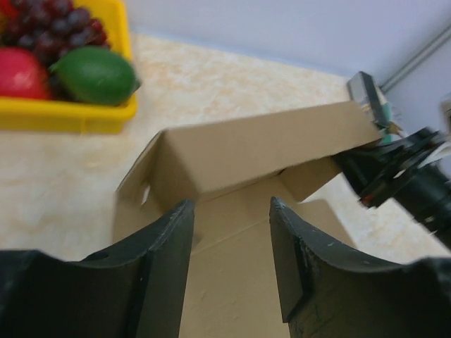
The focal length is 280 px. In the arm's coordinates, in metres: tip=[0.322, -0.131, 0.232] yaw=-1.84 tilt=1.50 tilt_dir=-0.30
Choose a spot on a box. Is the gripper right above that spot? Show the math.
Box: pixel (229, 165)
Spot straight below the gripper: (156, 288)
Error right in the picture ≈ 0.012 m
Error up in the picture ≈ 0.054 m
Picture right, in the arm's axes = (cos(yaw), sin(yaw)) = (cos(-1.84), sin(-1.84)) = (-0.266, -0.964)
Picture up, in the arm's axes = (-sin(yaw), cos(yaw)) = (0.964, -0.266)
Move = error right * picture right + error up * picture up = 0.012 * (-0.266, -0.964) + 0.054 * (0.964, -0.266) = (0.049, -0.026) m
New position = tip + move = (0.322, -0.131) + (0.049, -0.026) = (0.371, -0.157) m
Distance to move = sqrt(0.049^2 + (-0.026)^2) = 0.055 m
Lined up (within 0.02 m)? 0.055 >= 0.02, so no
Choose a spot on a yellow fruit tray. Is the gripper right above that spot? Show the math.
Yellow fruit tray: pixel (21, 114)
Spot straight below the gripper: (156, 288)
Error right in the picture ≈ -0.188 m
Error up in the picture ≈ 0.157 m
Picture right, in the arm's axes = (cos(yaw), sin(yaw)) = (cos(-1.84), sin(-1.84)) = (-0.266, -0.964)
Picture up, in the arm's axes = (-sin(yaw), cos(yaw)) = (0.964, -0.266)
Move = error right * picture right + error up * picture up = -0.188 * (-0.266, -0.964) + 0.157 * (0.964, -0.266) = (0.201, 0.139) m
New position = tip + move = (0.322, -0.131) + (0.201, 0.139) = (0.523, 0.008) m
Distance to move = sqrt(0.201^2 + 0.139^2) = 0.244 m
Lined up (within 0.02 m)? 0.244 >= 0.02, so no
